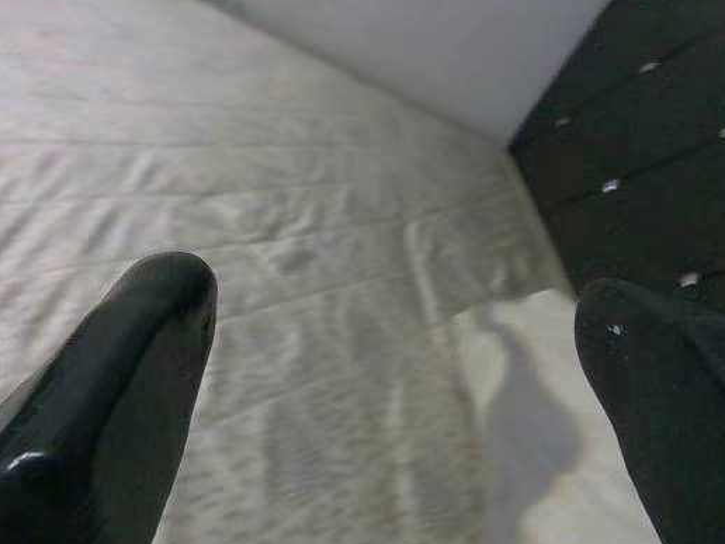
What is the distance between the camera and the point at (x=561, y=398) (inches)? Approx. 21.5 inches
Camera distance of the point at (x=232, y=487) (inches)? Approx. 18.3 inches
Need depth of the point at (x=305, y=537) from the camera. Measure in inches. Approx. 18.3 inches
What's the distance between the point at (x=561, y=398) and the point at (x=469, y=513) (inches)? Approx. 5.8 inches
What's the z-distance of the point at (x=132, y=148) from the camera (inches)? Approx. 28.0 inches
